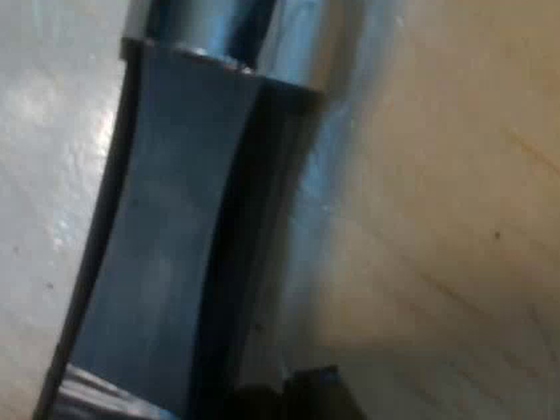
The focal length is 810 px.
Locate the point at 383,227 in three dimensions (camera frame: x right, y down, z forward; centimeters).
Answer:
(1.5, 0.3, 11.7)

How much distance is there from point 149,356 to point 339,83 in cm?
4.5

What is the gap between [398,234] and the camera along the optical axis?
0.117 meters

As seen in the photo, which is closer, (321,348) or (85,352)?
(85,352)

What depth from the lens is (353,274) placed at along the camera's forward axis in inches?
4.68

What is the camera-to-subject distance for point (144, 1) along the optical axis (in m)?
0.097

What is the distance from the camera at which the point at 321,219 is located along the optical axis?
0.118m

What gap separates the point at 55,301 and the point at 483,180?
0.067 m

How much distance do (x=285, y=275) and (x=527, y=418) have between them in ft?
0.137

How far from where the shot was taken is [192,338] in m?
0.098

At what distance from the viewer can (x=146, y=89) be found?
9.7cm

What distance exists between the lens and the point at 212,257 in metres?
0.097

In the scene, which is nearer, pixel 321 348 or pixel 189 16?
pixel 189 16

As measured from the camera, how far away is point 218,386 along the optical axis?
0.332ft

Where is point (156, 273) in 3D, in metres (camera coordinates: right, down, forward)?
(-0.015, 0.008, 0.098)

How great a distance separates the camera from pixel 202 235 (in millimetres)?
97

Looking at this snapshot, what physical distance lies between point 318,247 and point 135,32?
4.1 cm

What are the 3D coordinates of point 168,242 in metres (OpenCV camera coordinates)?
(-0.013, 0.004, 0.098)

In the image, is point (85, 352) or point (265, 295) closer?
point (85, 352)

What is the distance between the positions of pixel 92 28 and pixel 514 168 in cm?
6.2
